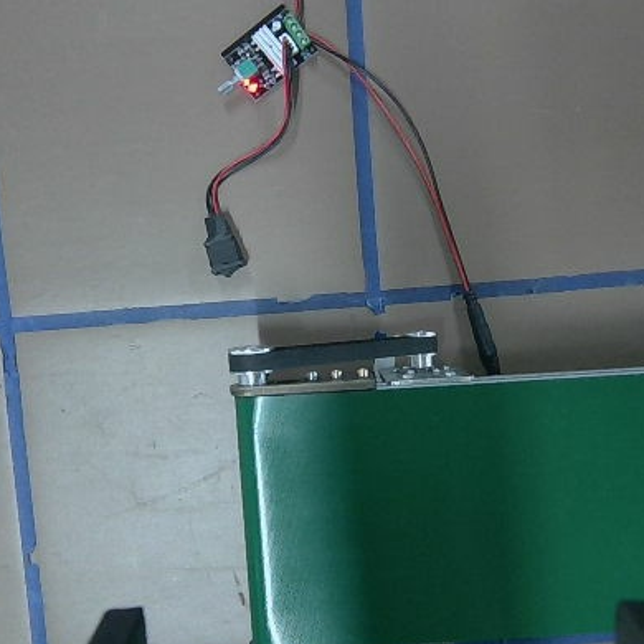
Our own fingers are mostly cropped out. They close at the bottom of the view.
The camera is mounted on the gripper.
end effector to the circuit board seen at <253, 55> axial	34 centimeters
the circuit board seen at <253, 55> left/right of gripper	left
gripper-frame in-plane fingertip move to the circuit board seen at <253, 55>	left by 5 centimeters and up by 20 centimeters
